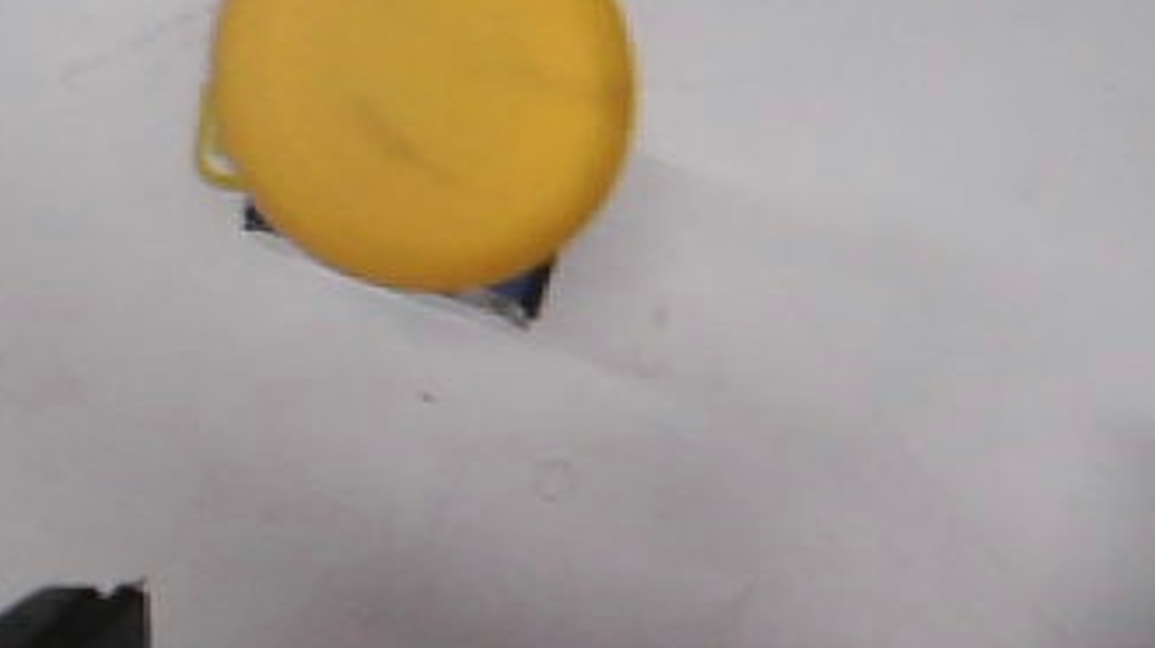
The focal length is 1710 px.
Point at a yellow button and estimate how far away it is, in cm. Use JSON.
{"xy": [418, 99], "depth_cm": 15.4}
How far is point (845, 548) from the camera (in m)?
0.233
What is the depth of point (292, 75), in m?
0.153
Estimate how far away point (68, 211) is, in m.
0.221
